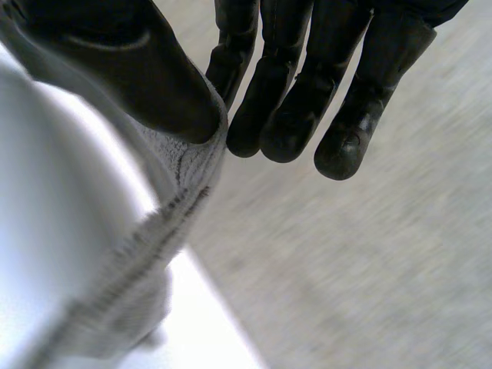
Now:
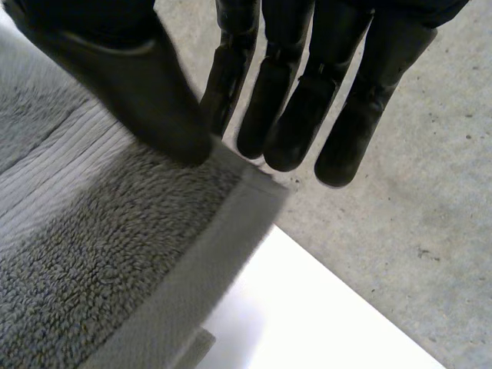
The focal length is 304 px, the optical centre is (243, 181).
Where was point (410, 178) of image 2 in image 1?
[317, 290]
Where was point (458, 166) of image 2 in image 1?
[353, 291]
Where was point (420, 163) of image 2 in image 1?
[327, 280]
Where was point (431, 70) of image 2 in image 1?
[351, 213]
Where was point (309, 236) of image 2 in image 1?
[235, 310]
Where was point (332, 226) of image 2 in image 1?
[253, 308]
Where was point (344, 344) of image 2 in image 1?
out of view
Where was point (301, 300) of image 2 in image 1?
out of view
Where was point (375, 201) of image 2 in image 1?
[289, 299]
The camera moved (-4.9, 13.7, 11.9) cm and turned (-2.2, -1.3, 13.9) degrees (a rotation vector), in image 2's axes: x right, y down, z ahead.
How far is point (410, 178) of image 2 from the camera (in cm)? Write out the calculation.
Same point in image 1: (317, 290)
Lens distortion: small
Corrected for the turn = (317, 290) rotated by (2.2, 1.3, -13.9) degrees = (346, 256)
Disparity in y = 256 − 178 = 78 px
Pixels from centre = 256 − 181 = 75 px
Depth = (focal length × move down − pixels from centre × move ahead) ÷ disparity = (304 × 13.7 − 75 × 11.9) ÷ 78 = (4164.8 − 892.5) ÷ 78 = 3272.3 ÷ 78 = 42.0 cm
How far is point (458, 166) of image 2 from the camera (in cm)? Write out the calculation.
Same point in image 1: (353, 291)
Lens distortion: small
Corrected for the turn = (353, 291) rotated by (2.2, 1.3, -13.9) degrees = (381, 249)
Disparity in y = 249 − 166 = 83 px
Pixels from centre = 249 − 181 = 68 px
Depth = (focal length × move down − pixels from centre × move ahead) ÷ disparity = (304 × 13.7 − 68 × 11.9) ÷ 83 = (4164.8 − 809.2) ÷ 83 = 3355.6 ÷ 83 = 40.4 cm
